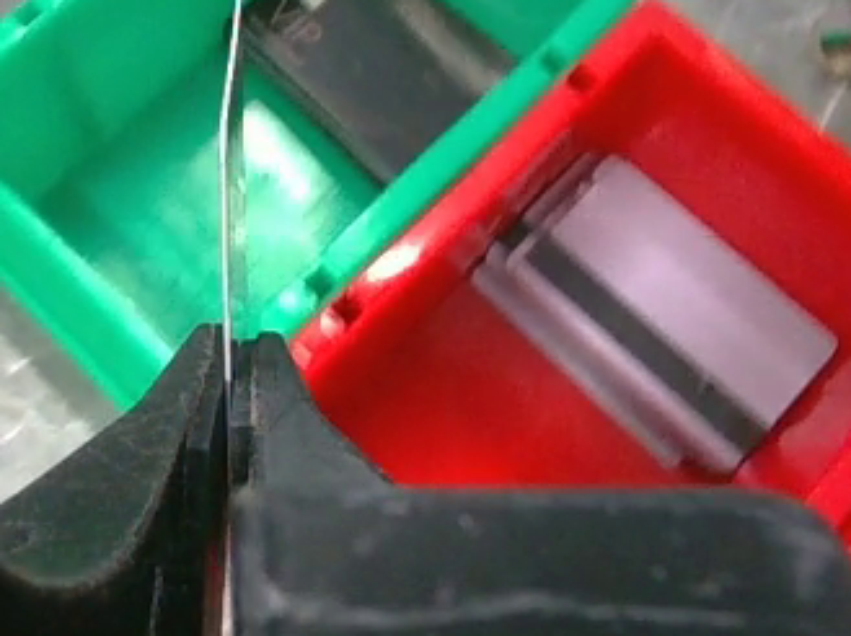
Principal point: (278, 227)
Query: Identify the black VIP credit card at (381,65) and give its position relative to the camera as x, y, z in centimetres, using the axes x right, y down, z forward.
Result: (3.4, -5.3, 33.2)
